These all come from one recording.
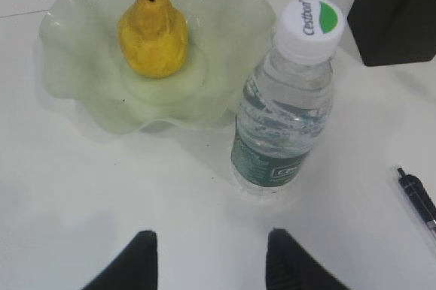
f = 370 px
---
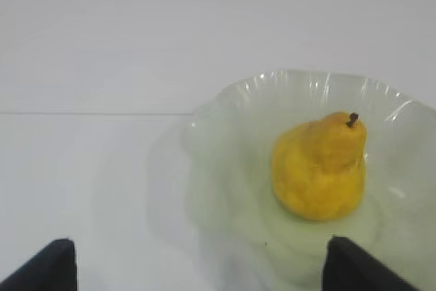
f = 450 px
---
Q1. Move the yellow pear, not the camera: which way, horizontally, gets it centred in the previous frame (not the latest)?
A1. right

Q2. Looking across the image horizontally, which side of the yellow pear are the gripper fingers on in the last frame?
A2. left

